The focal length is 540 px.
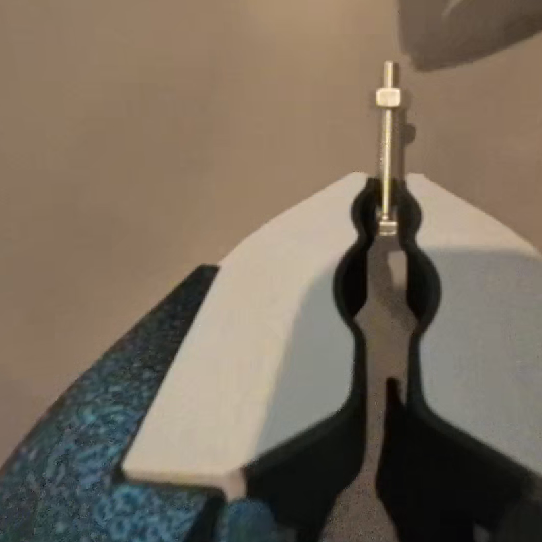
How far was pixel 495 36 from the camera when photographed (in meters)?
0.138

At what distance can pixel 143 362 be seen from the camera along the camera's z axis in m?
0.084

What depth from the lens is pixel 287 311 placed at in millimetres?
89

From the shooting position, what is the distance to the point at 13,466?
0.074m

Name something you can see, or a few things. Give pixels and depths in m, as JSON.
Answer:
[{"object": "slim bolt", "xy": [387, 146], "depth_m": 0.148}]

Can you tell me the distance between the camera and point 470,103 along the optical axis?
0.473 ft
